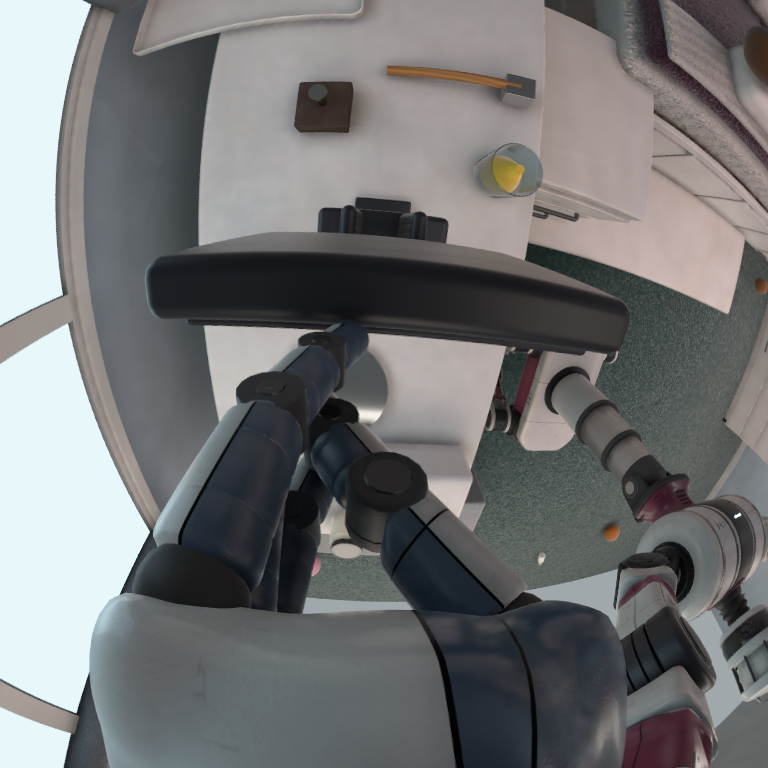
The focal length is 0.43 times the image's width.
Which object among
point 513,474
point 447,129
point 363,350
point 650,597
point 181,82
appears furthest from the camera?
point 513,474

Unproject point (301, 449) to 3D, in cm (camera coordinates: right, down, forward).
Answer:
(-2.0, 1.6, 7.5)

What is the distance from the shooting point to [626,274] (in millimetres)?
1382

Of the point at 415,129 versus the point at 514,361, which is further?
the point at 514,361

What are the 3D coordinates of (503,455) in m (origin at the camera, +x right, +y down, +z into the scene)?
(0.743, 0.445, 1.921)

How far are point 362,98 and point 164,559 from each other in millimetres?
729

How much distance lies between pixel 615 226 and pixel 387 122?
3.806 feet

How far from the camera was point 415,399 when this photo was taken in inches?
31.29

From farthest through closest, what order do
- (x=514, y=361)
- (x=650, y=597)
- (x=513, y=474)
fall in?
(x=513, y=474) → (x=514, y=361) → (x=650, y=597)

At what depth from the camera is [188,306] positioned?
0.13 metres

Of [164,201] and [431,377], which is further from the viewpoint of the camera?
[164,201]

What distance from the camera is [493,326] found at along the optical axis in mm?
137

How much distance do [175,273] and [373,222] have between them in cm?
38.8

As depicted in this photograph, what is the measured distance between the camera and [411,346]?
28.71 inches

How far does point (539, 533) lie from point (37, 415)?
3.09 m

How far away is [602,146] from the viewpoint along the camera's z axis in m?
0.57

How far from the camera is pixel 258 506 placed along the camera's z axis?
50 millimetres

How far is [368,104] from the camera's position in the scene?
0.48m

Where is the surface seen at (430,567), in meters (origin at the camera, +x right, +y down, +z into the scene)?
(0.010, 0.039, 0.062)

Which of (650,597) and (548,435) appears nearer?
(650,597)

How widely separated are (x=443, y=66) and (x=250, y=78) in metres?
0.39

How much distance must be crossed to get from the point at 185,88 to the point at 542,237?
1.52m

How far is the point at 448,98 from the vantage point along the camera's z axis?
0.47 metres
